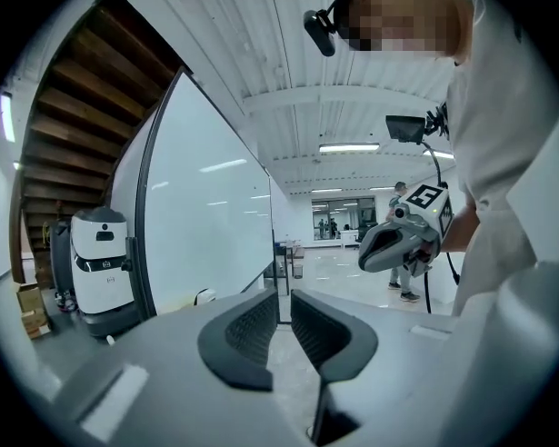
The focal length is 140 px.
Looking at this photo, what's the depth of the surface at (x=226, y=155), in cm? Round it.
63
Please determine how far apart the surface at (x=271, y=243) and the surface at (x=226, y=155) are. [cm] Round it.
91
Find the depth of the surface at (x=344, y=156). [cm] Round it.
310
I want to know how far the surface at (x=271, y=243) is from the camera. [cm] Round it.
134
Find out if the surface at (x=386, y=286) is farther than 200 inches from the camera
no
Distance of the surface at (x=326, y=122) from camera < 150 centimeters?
no
